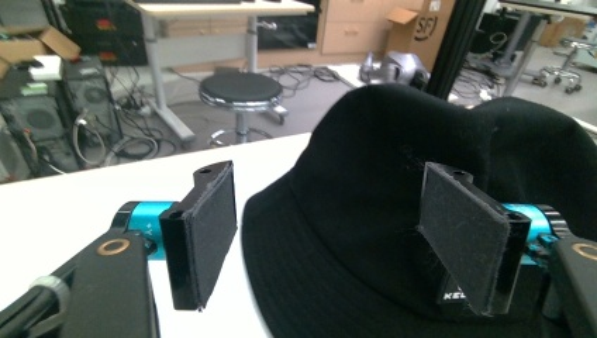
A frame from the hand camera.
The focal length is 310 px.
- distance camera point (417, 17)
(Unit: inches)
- 102.2in
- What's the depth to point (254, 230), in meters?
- 0.262m
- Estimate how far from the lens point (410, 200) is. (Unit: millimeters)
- 193mm
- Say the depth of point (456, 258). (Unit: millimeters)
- 85mm
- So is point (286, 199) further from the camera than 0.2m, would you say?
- yes
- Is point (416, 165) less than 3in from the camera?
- no
